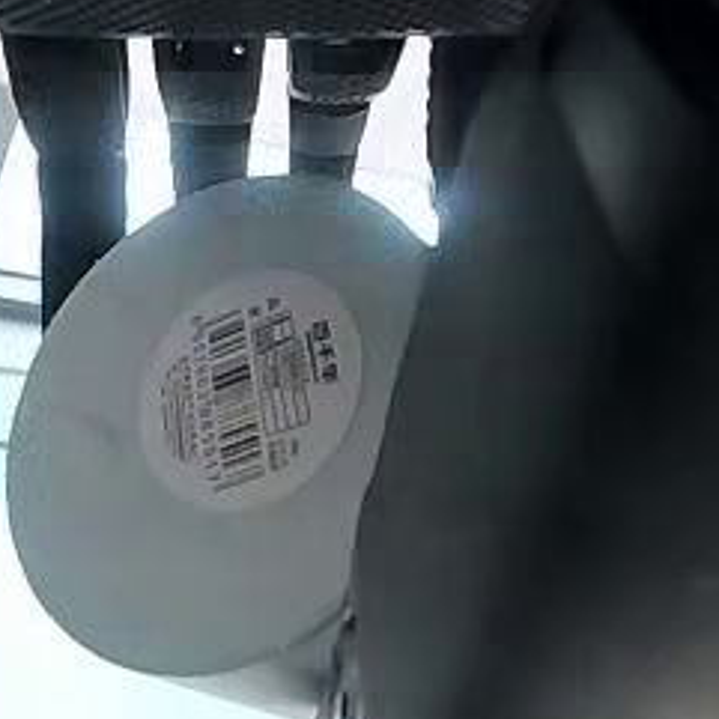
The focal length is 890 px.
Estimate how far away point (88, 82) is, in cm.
12.7
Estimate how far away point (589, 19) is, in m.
0.051
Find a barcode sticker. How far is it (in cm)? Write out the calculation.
Position in the image: (249, 395)
Edges: (250, 275), (250, 508)
Size in pixels = 508 - 275 = 233 px
Physical size ≈ 3.1 cm
Depth = focal length · physical size / size in pixels = 890 · 3.1 / 233 = 11.8 cm
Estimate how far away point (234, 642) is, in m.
0.104
